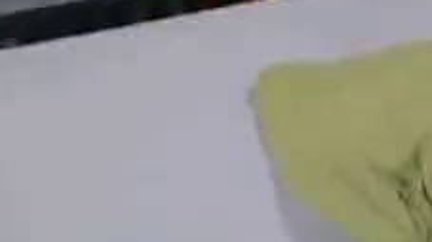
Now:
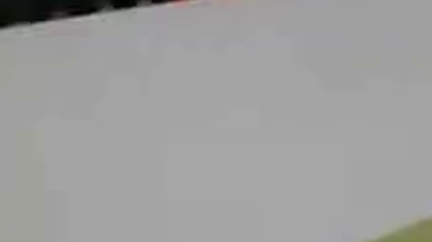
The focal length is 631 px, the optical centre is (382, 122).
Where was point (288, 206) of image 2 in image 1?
[247, 206]
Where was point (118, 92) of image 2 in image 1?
[116, 103]
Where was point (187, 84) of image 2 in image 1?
[178, 94]
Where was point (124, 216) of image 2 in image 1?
[101, 215]
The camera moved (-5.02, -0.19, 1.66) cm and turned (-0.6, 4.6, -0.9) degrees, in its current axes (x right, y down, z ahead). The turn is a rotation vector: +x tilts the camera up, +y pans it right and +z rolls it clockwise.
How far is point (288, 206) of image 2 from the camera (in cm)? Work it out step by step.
In image 1: (247, 206)
Lens distortion: small
Without the rotation = (247, 206) rotated by (0.6, -4.6, 0.9) degrees = (192, 198)
Disparity in x = 192 - 288 = -96 px
Pixels from centre = 192 - 382 = -190 px
Depth = (focal length * move right - pixels from centre * move ahead) / disparity = (631 * (-5.02) - (-190) * 1.66) / (-96) = (-3167.62 - (-315.4)) / (-96) = -2852.22 / (-96) = 29.7 cm
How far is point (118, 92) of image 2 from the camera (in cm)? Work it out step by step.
In image 1: (116, 103)
Lens distortion: small
Without the rotation = (116, 103) rotated by (0.6, -4.6, 0.9) degrees = (54, 91)
Disparity in x = 54 - 118 = -64 px
Pixels from centre = 54 - 382 = -328 px
Depth = (focal length * move right - pixels from centre * move ahead) / disparity = (631 * (-5.02) - (-328) * 1.66) / (-64) = (-3167.62 - (-544.48)) / (-64) = -2623.14 / (-64) = 41.0 cm
